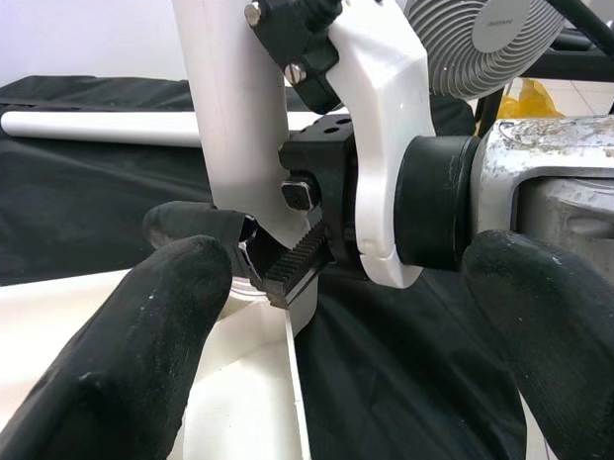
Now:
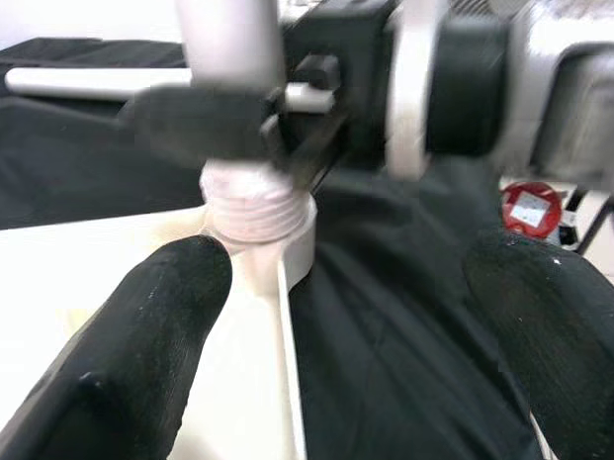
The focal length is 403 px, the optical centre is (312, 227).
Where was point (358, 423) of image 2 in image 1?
out of view
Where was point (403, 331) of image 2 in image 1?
[398, 390]
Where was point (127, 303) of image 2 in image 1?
on the gripper
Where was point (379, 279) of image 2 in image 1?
[372, 334]
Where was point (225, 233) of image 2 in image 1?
hidden
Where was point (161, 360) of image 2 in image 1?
on the gripper
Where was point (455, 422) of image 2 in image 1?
out of view
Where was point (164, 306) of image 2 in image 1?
on the gripper
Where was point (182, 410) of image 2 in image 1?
on the gripper
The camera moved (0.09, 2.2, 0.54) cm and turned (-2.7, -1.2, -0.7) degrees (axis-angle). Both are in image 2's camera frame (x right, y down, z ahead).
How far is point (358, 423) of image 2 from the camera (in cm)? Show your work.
Match in image 1: out of view, so can't triangulate
Depth by eye ≈ 17.1 cm
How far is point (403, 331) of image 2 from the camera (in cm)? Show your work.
Match in image 1: (398, 390)
Lens distortion: small
Without the rotation = (398, 390) rotated by (2.7, 1.2, 0.7) degrees = (403, 370)
Disparity in y = 370 − 331 = 39 px
Pixels from centre = 370 − 227 = 143 px
Depth = (focal length × move down − pixels from centre × move ahead) ÷ disparity = (403 × 2.2 − 143 × 0.54) ÷ 39 = (886.6 − 77.22) ÷ 39 = 809.38 ÷ 39 = 20.8 cm
